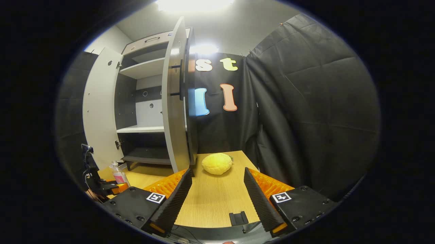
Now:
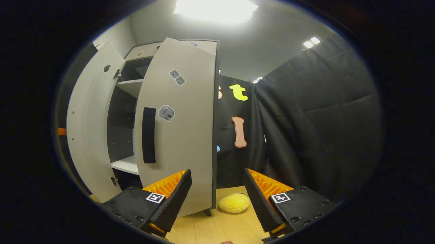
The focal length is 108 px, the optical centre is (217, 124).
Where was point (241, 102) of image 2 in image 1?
[230, 72]
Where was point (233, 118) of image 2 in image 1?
[221, 85]
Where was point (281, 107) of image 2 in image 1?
[267, 73]
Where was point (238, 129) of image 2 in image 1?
[227, 95]
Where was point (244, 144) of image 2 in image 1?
[234, 108]
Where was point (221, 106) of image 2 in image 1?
[211, 76]
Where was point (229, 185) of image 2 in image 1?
[223, 149]
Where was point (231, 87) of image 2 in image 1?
[221, 60]
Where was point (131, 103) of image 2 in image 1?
[132, 84]
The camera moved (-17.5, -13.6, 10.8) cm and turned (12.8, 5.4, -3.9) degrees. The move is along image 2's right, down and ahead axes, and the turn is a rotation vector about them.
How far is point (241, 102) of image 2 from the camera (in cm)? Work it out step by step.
In image 1: (230, 72)
Lens distortion: too large to triangulate
Estimated depth ≈ 113.5 cm
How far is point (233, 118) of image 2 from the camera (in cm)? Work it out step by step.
In image 1: (221, 85)
Lens distortion: too large to triangulate
Estimated depth ≈ 96.3 cm
